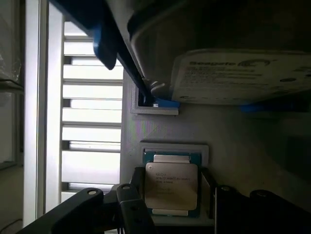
### Measure the spot at pixel (85, 76) to the cpu at (170, 188), straight line.
0.125 m.

### Measure the spot at pixel (254, 134) to the spot at pixel (69, 215), straight line.
0.149 m.

### Measure the spot at pixel (62, 146) to the spot at pixel (309, 115), straight line.
0.203 m.

### Measure the spot at pixel (53, 215) to the spot at pixel (131, 198), straight line.
0.034 m.

### Hey, which is nearer the camera, the spot at pixel (62, 146) or the cpu at (170, 188)?
The cpu at (170, 188).

### Report the depth value at the spot at pixel (309, 115).
0.126 m.

### Given the spot at pixel (85, 76) and the spot at pixel (69, 215), return the one farther from the camera.
The spot at pixel (85, 76).

